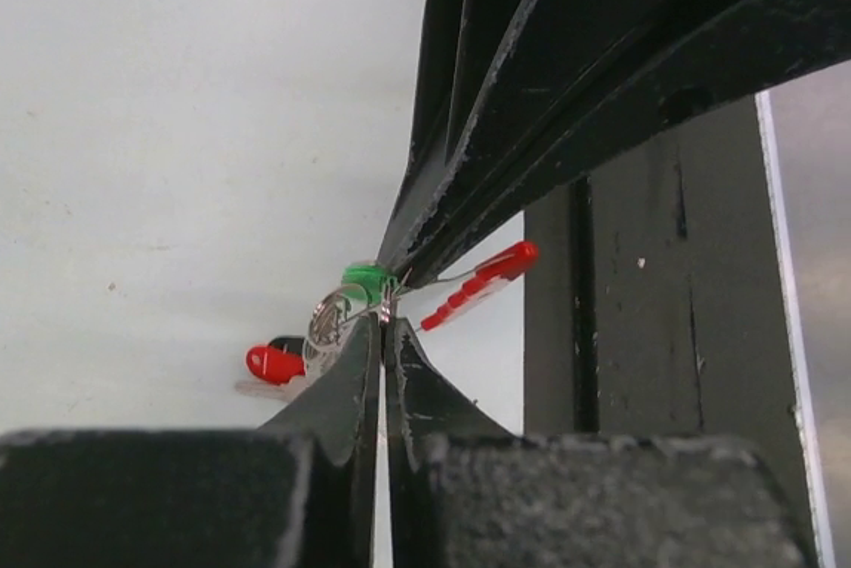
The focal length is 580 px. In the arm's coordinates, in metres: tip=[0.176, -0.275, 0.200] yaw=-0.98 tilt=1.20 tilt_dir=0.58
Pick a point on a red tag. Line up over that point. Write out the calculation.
Red tag: at (273, 365)
Spot straight below the gripper: (380, 395)
Offset right in the image ≈ -0.061 m
Offset up in the image ≈ 0.017 m
Image right, in the arm's axes = (cos(yaw), sin(yaw)) = (cos(-0.98), sin(-0.98)) = (0.557, -0.830)
Image up, in the arm's axes = (-sin(yaw), cos(yaw)) = (0.830, 0.557)
Move = offset right × image right + offset up × image up = -0.061 × (0.557, -0.830) + 0.017 × (0.830, 0.557) = (-0.020, 0.060) m
Target = tip + move = (0.176, -0.275) + (-0.020, 0.060) = (0.156, -0.215) m
Distance to move = √((-0.020)² + 0.060²) = 0.063 m
Lined up already (within 0.02 m)? 0.063 ≥ 0.02, so no
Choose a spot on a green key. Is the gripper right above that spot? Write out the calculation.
Green key: at (366, 281)
Spot straight below the gripper: (380, 395)
Offset right in the image ≈ -0.004 m
Offset up in the image ≈ 0.015 m
Image right, in the arm's axes = (cos(yaw), sin(yaw)) = (cos(-0.98), sin(-0.98)) = (0.557, -0.830)
Image up, in the arm's axes = (-sin(yaw), cos(yaw)) = (0.830, 0.557)
Move = offset right × image right + offset up × image up = -0.004 × (0.557, -0.830) + 0.015 × (0.830, 0.557) = (0.010, 0.012) m
Target = tip + move = (0.176, -0.275) + (0.010, 0.012) = (0.186, -0.263) m
Distance to move = √(0.010² + 0.012²) = 0.016 m
Lined up (within 0.02 m)? 0.016 < 0.02, so yes
